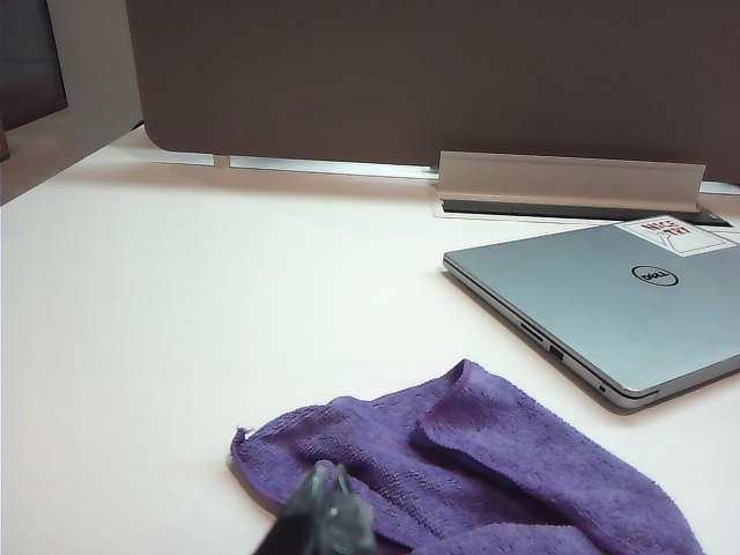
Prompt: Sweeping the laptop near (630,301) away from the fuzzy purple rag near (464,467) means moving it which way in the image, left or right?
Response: Right.

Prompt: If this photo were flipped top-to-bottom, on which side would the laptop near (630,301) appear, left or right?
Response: Right.

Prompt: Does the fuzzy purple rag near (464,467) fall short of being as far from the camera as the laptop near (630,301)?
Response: Yes.

